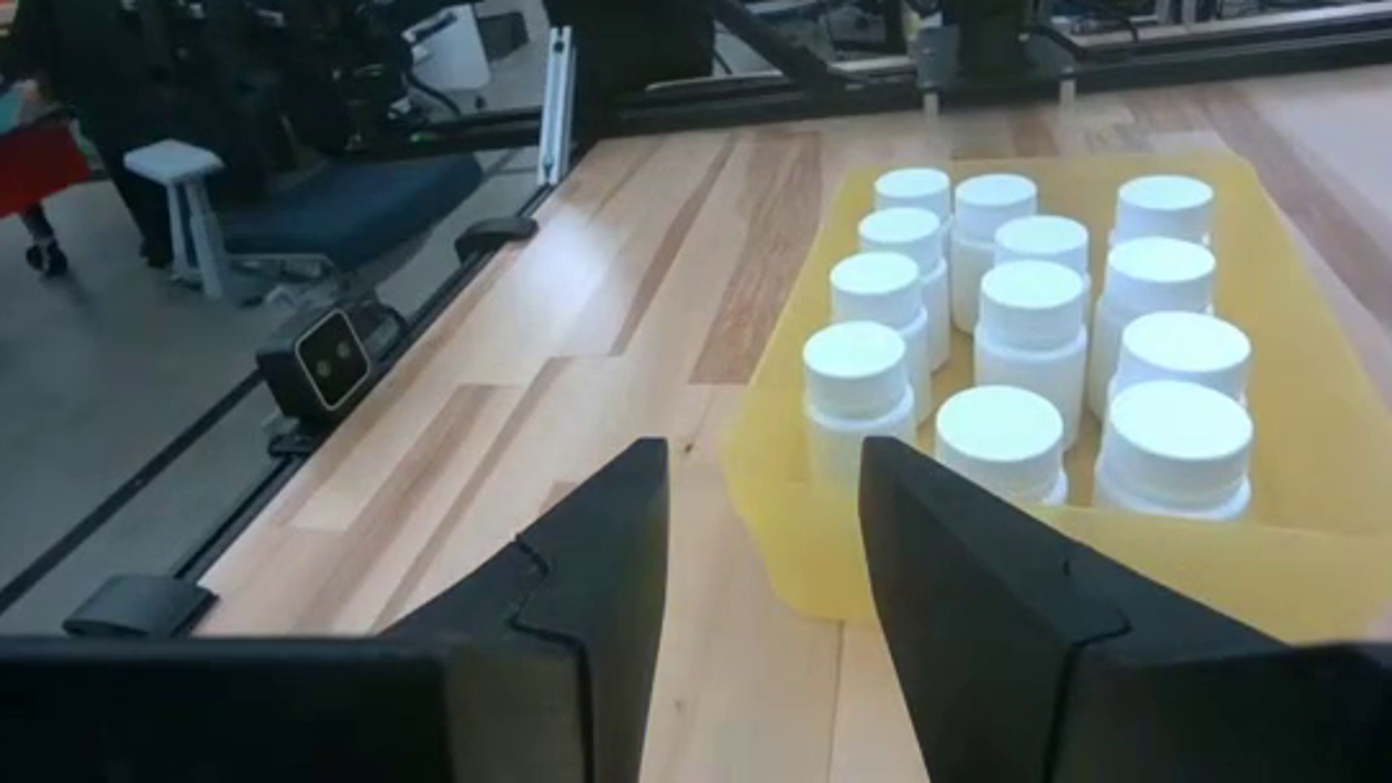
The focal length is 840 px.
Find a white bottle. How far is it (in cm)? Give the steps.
Pixel: (1028, 335)
Edge pixels: (976, 347), (1086, 358)
Apparent size = sqrt((1086 - 976)^2 + (358 - 347)^2) = 111 px
True size ≈ 3.9 cm
Depth = focal length * true size / apparent size = 840 * 3.9 / 111 = 29.5 cm
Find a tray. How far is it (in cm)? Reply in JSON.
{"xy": [1303, 568], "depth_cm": 20.9}
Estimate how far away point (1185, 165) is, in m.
0.39
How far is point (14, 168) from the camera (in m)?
2.91
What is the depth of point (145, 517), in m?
1.79
